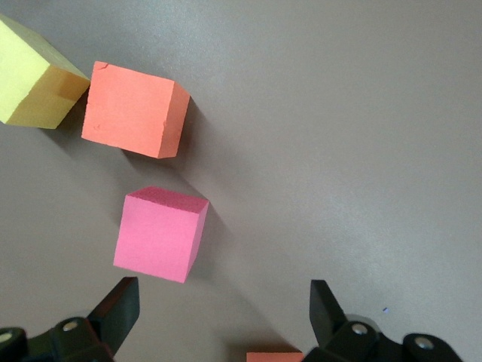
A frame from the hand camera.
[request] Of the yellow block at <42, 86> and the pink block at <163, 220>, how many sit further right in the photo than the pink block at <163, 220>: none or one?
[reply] none
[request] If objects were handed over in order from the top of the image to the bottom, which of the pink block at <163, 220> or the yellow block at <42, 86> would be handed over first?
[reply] the yellow block
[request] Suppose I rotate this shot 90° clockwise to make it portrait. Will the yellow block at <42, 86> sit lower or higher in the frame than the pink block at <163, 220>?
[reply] higher
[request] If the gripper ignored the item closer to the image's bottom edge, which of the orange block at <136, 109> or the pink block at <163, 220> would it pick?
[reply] the orange block
